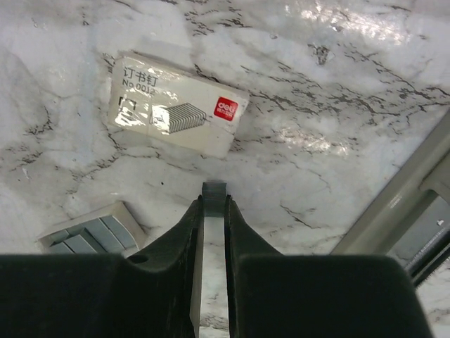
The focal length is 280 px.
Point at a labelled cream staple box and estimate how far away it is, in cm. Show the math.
Pixel: (178, 108)
Edge pixels: (112, 85), (237, 127)
Apparent span = √((237 − 112)² + (127 − 85)²) = 132 px
Real span ≈ 5.2 cm
Depth = focal length × real span ÷ apparent span = 280 × 5.2 ÷ 132 = 11.0 cm
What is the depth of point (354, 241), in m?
0.156
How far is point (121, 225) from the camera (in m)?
0.157
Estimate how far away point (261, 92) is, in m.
0.124
